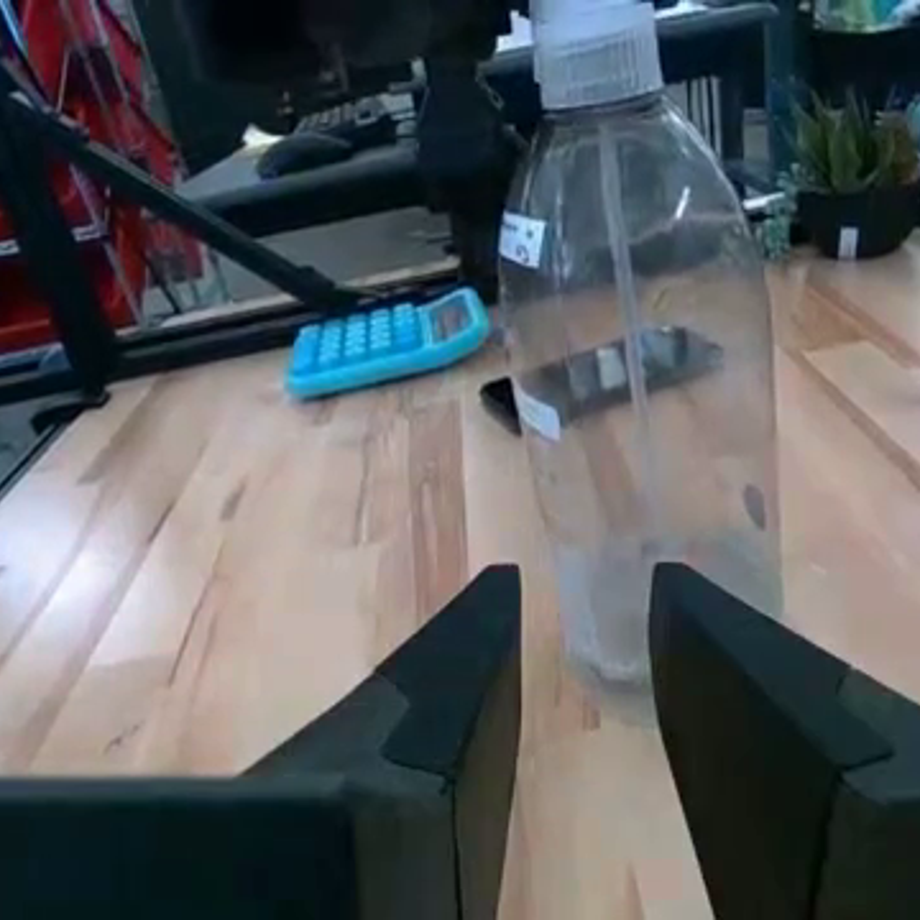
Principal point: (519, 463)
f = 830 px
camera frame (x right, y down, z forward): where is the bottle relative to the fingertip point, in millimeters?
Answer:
22, -63, 109
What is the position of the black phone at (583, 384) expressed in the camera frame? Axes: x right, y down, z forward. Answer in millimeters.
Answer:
20, -22, 233
